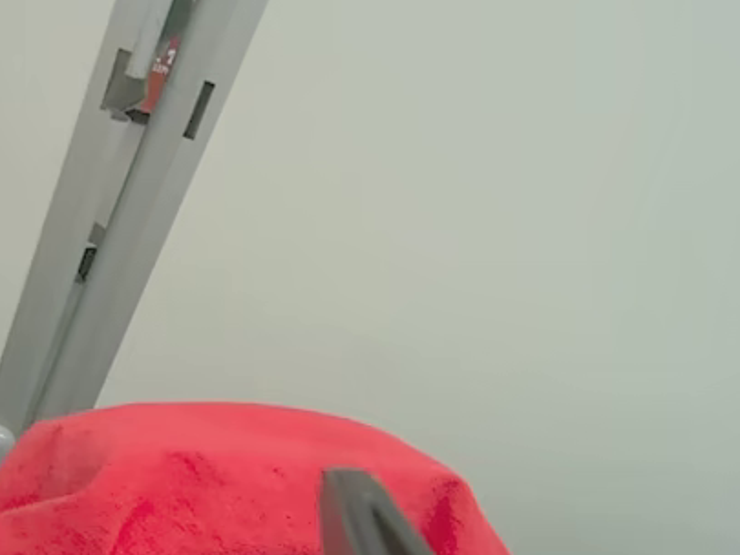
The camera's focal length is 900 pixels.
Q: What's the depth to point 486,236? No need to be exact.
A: 712 mm or so.
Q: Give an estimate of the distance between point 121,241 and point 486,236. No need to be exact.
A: Approximately 272 mm.
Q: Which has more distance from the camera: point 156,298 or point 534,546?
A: Point 534,546 is the more distant one.
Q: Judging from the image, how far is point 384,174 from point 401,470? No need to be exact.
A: About 412 mm apart.
